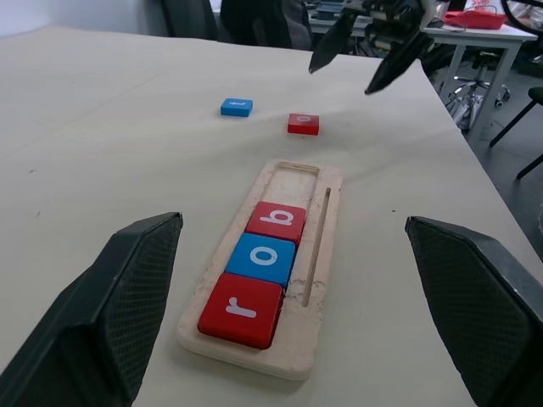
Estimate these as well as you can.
Where along the depth axis is the point at 124,89, counting from the camera?

Roughly 45.3 cm.

Where along the depth axis is the point at 289,330, counting from the camera?

Roughly 15.6 cm.

Where along the depth axis is the point at 354,19, counting from the camera?

Roughly 32.6 cm.

Where along the depth axis is the point at 205,297, counting from the camera?

Roughly 16.8 cm.

Where along the depth axis is the point at 54,24, counting from the camera?

Roughly 77.4 cm.

Where along the depth axis is the point at 224,148, counting from the camera?

Roughly 32.6 cm.

depth of the point at 287,269

Roughly 18.3 cm.

